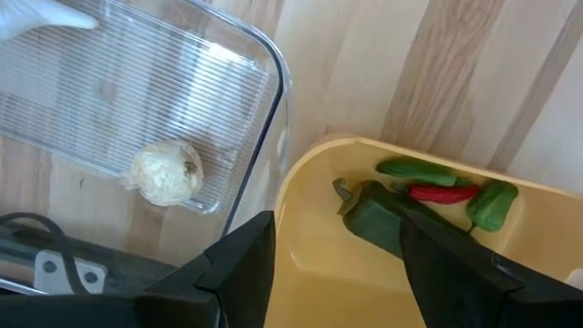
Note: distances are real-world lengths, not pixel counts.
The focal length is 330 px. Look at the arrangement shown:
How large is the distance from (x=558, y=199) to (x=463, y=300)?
0.19m

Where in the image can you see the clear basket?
(181,95)

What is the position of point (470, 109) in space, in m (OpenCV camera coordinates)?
(0.127, -0.039, 0.228)

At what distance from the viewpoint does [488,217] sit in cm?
23.0

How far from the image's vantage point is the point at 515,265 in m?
0.07

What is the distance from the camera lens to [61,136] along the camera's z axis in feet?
0.81

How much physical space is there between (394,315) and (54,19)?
303 millimetres

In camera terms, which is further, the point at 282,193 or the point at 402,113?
the point at 402,113

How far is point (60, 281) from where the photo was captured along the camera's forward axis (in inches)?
9.97

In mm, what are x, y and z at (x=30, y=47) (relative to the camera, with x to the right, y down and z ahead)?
(-172, -77, 227)

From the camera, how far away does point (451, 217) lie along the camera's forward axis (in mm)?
249

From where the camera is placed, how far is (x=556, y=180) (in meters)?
0.24

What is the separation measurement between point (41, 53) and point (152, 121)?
0.265ft

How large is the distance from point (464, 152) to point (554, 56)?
84mm

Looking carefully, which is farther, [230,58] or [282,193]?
[230,58]

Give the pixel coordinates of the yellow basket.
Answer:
(550, 233)

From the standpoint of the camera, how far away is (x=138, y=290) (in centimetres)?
24.7

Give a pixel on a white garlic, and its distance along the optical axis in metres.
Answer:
[166, 171], 0.208 metres

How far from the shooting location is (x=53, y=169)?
0.836ft

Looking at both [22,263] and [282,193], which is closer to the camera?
[282,193]
